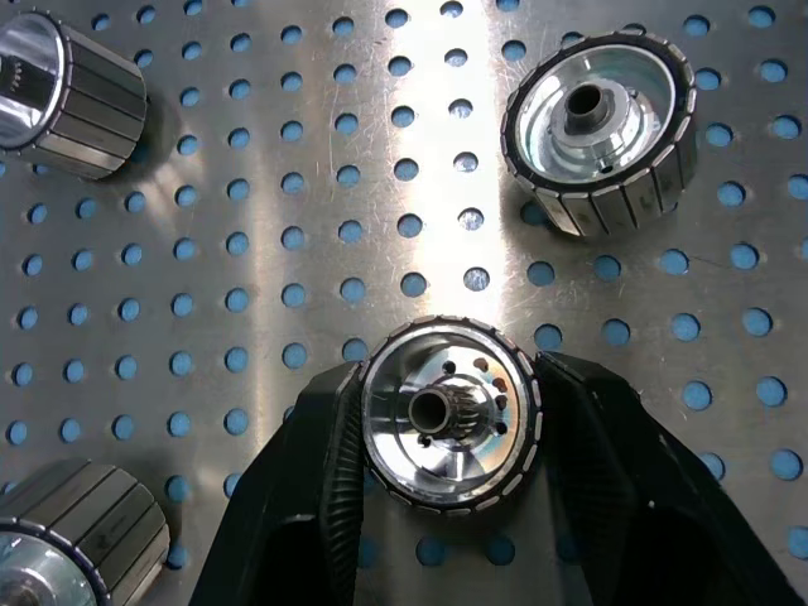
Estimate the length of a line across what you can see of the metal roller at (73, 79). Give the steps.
Physical size ≈ 3.8 cm
Opposite edges: (73, 29), (73, 172)
Size in the image = 172 − 29 = 143 px
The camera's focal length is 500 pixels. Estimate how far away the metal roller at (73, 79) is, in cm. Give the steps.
Distance from the camera = focal length × physical size / size in the image = 500 × 3.8 / 143 = 13.3 cm
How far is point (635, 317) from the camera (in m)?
0.108
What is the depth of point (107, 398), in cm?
13.2
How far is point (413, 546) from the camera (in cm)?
10.5
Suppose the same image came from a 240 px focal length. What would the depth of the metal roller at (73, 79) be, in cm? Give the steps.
Distance from the camera = focal length × physical size / size in the image = 240 × 3.8 / 143 = 6.4 cm
